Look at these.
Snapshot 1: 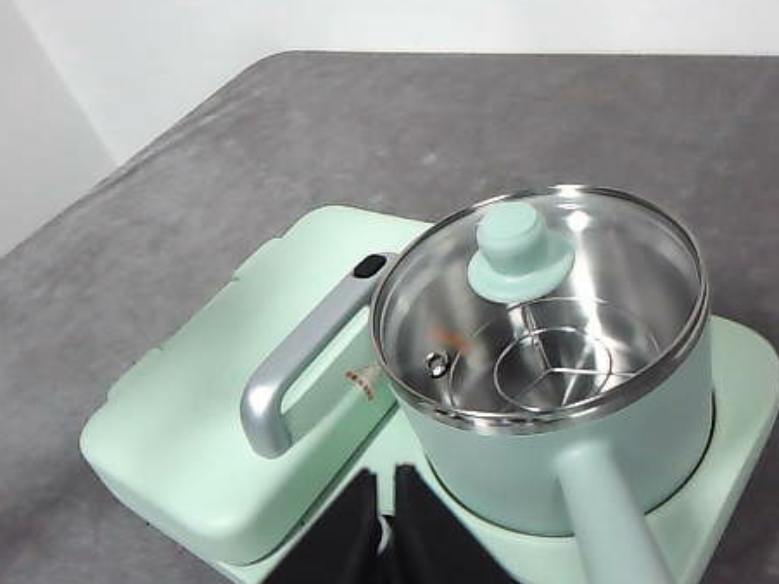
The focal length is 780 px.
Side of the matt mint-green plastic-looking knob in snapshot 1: right.
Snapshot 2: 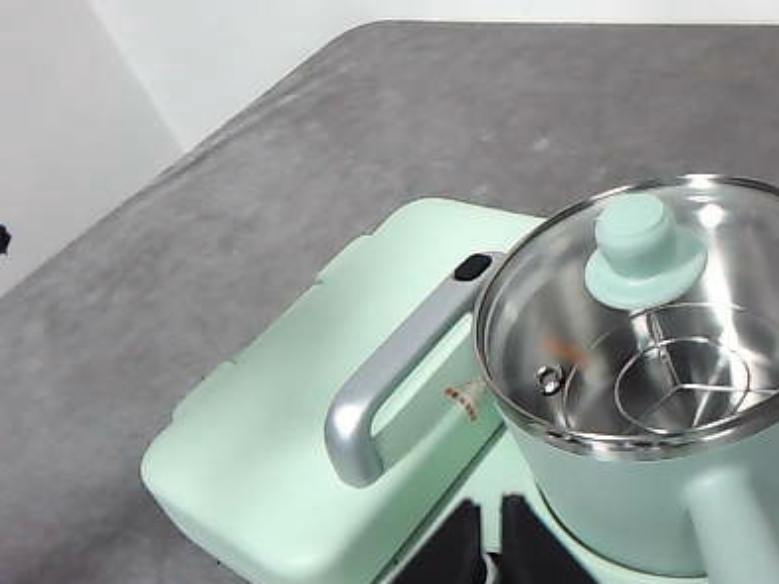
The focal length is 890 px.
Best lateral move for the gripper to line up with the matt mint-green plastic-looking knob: right.
